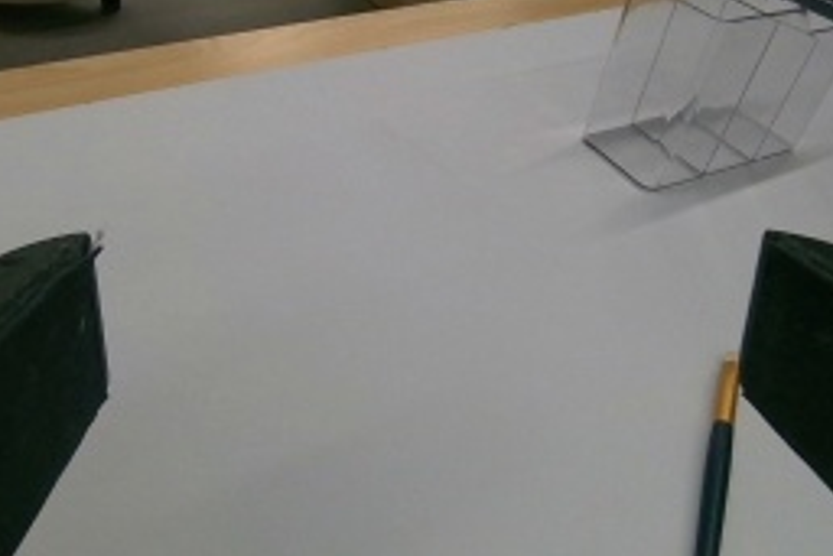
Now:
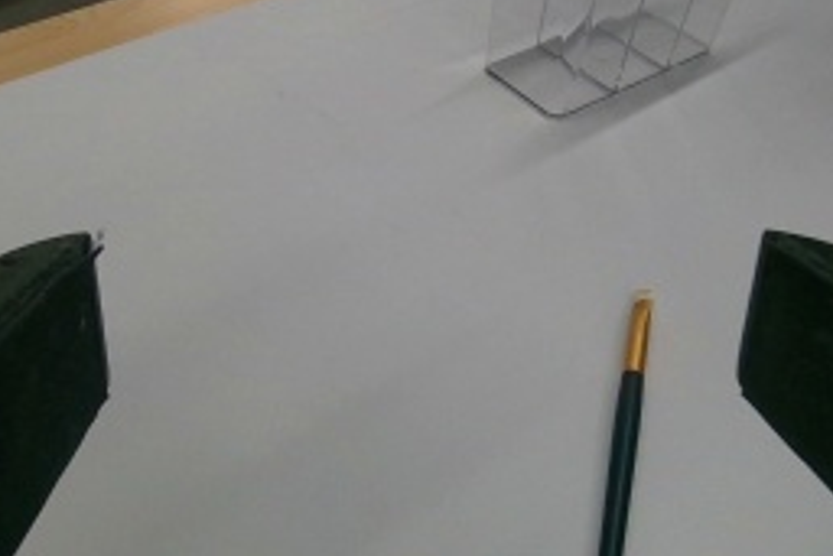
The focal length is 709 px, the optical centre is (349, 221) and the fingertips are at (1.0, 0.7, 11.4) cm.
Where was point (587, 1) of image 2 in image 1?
[690, 88]
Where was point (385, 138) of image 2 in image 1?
[486, 188]
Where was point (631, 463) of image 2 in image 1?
[722, 503]
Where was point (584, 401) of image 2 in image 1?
[674, 443]
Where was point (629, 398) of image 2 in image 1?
[719, 445]
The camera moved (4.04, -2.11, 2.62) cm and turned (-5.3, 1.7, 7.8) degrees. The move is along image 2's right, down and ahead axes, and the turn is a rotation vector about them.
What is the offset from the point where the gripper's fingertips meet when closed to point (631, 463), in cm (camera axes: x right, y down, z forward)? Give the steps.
Match in image 1: (722, 503)
Lens distortion: small
Corrected for the turn = (722, 503) rotated by (5.3, -1.7, -7.8) degrees = (714, 377)
Shift in y = 377 - 463 = -86 px
Pixels from centre = 377 - 221 = 156 px
Depth = (focal length * move down - pixels from centre * move ahead) / shift = (709 * (-2.11) - 156 * 2.62) / (-86) = (-1495.99 - 408.72) / (-86) = -1904.71 / (-86) = 22.1 cm
Right of the camera = (x - centre x) * depth / focal length = (631 - 349) * 22.1 / 709 = 8.8 cm
Down from the camera = (y - centre y) * depth / focal length = (463 - 221) * 22.1 / 709 = 7.5 cm
Offset = (right, down, depth) - fingertips = (8.8, 7.5, 22.1) - (1.0, 0.7, 11.4) = (7.8, 6.8, 10.7) cm
Would closing now pinch that exact spot? no
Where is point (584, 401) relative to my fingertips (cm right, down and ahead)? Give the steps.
Match in image 1: (674, 443)
Lens distortion: small
Corrected for the turn = (674, 443) rotated by (5.3, -1.7, -7.8) degrees = (664, 328)
Shift in x = 664 - 584 = 80 px
Pixels from centre = 664 - 349 = 315 px
Depth = (focal length * move right - pixels from centre * move ahead) / shift = (709 * 4.04 - 315 * 2.62) / 80 = (2864.36 - 825.3) / 80 = 2039.06 / 80 = 25.5 cm
Right of the camera = (x - centre x) * depth / focal length = (584 - 349) * 25.5 / 709 = 8.5 cm
Down from the camera = (y - centre y) * depth / focal length = (401 - 221) * 25.5 / 709 = 6.5 cm
Offset = (right, down, depth) - fingertips = (8.5, 6.5, 25.5) - (1.0, 0.7, 11.4) = (7.5, 5.8, 14.1) cm
Would closing now pinch that exact spot? no
